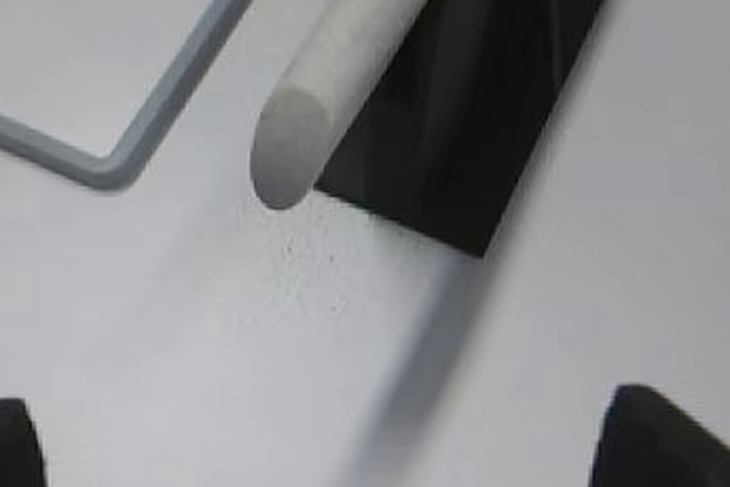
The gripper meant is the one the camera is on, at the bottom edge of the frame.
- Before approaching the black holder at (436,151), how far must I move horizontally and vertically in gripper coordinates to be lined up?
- 4.5 cm right, 4.6 cm down
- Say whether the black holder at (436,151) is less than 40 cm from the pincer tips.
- yes
